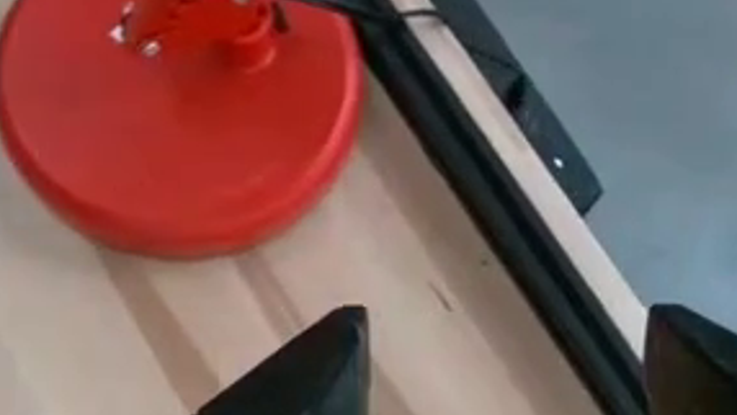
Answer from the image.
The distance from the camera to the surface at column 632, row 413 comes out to 0.34 m.
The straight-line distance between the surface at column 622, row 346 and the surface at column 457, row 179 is 0.10 m.
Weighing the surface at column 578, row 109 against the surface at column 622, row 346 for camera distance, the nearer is the surface at column 622, row 346.
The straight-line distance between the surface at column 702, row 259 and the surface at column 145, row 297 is 1.14 m.
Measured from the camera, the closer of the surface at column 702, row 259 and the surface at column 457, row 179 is the surface at column 457, row 179.
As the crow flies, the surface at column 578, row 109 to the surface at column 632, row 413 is 1.07 m.
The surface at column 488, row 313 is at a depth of 0.35 m.
